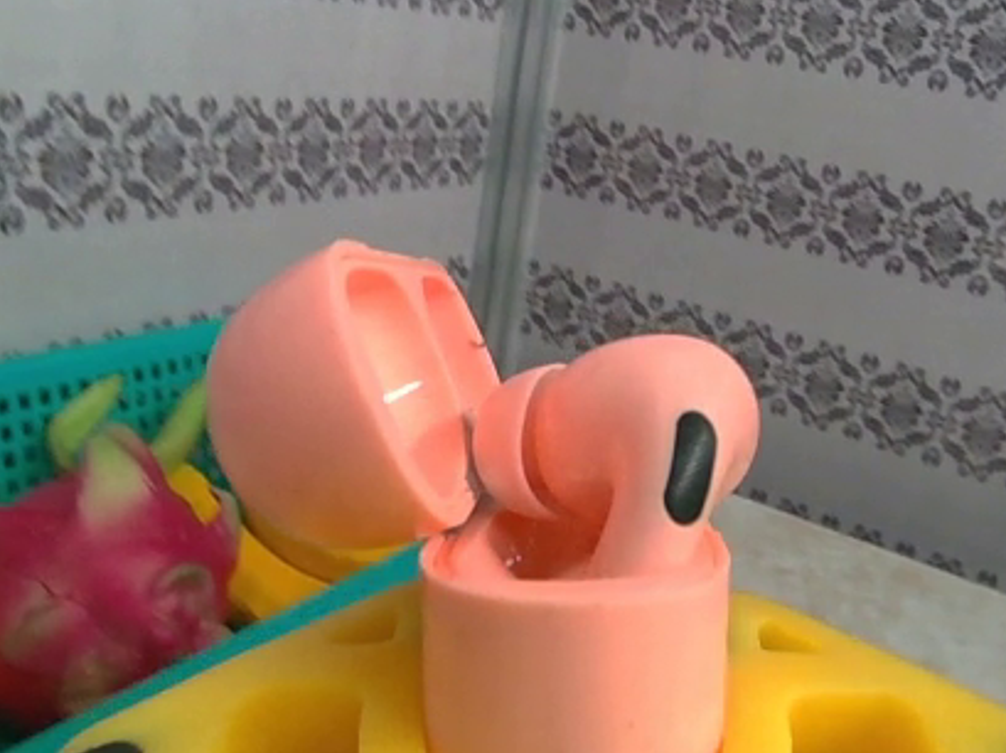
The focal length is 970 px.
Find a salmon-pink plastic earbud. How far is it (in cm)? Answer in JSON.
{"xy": [630, 439], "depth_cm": 6.8}
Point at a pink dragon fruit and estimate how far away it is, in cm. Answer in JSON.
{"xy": [89, 581], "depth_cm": 35.1}
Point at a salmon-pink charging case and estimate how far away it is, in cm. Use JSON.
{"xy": [365, 409], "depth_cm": 5.7}
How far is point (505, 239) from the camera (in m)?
0.843
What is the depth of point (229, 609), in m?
0.438
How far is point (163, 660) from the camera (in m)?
0.349
